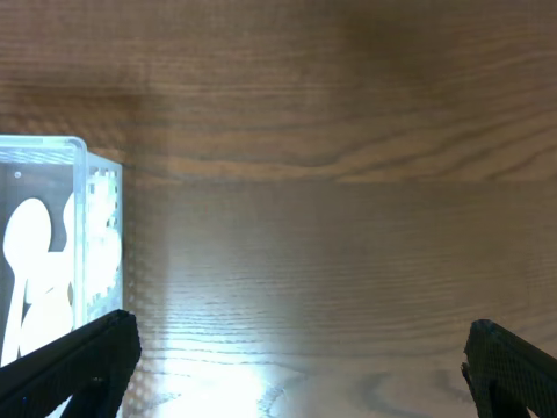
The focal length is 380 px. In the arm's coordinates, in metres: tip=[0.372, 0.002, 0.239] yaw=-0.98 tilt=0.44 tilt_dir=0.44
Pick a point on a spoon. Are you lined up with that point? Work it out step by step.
Spoon: pixel (28, 226)
Going straight down, the gripper lands at: (281, 248)
Gap right in the picture ≈ -0.221 m
Gap up in the picture ≈ 0.019 m
Picture right, in the arm's axes = (cos(yaw), sin(yaw)) = (cos(-0.98), sin(-0.98)) = (0.557, -0.830)
Picture up, in the arm's axes = (-sin(yaw), cos(yaw)) = (0.830, 0.557)
Move = gap right * picture right + gap up * picture up = -0.221 * (0.557, -0.830) + 0.019 * (0.830, 0.557) = (-0.107, 0.194) m
Target = tip + move = (0.372, 0.002) + (-0.107, 0.194) = (0.265, 0.196) m
Distance to move = sqrt((-0.107)^2 + 0.194^2) = 0.222 m
Lined up (within 0.02 m)? 0.222 >= 0.02, so no
